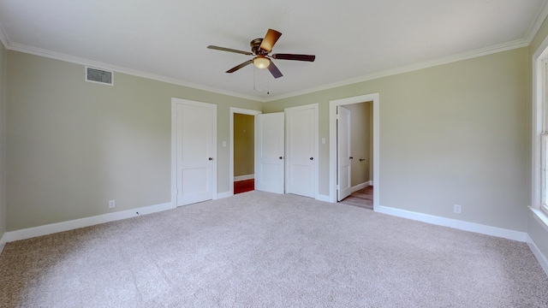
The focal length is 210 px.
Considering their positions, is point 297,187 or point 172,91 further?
point 297,187

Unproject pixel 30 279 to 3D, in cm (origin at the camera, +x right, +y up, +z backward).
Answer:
(-216, -111, -187)

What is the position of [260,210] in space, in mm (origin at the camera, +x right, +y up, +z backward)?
(-243, -1028, -3867)

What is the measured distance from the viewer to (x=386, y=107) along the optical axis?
3.60 meters

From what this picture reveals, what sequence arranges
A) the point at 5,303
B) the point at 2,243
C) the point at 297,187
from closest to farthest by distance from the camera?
the point at 5,303, the point at 2,243, the point at 297,187

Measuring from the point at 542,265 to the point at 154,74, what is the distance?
553 centimetres

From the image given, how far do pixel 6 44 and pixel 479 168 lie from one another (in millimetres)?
6157

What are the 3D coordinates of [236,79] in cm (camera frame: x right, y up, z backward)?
(-70, 139, -395)

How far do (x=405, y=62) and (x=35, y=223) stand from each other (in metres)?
5.63

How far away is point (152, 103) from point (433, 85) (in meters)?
4.56

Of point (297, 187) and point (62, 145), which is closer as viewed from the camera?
point (62, 145)

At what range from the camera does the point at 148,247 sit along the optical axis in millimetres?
2465

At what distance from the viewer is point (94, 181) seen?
317cm

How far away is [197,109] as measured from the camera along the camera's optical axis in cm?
434

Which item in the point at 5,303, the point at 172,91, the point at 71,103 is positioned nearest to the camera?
the point at 5,303

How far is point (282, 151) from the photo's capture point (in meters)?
5.11

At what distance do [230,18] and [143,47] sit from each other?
1375 mm

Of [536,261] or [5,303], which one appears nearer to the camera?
[5,303]

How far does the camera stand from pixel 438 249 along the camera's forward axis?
2402mm

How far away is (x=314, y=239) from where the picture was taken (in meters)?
2.68

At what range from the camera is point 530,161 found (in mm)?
2438

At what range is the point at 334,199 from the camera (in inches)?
172

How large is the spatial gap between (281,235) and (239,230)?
604mm
